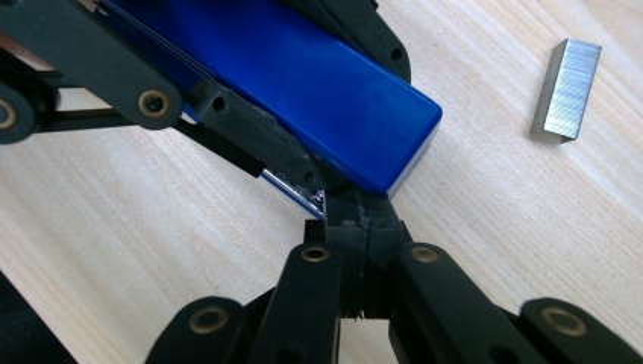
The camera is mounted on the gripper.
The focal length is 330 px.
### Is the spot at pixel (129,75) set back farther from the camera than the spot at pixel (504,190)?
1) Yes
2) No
2) No

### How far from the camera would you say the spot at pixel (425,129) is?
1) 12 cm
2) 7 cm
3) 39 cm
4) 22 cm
2) 7 cm

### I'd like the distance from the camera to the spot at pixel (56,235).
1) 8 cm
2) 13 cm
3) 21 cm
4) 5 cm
2) 13 cm

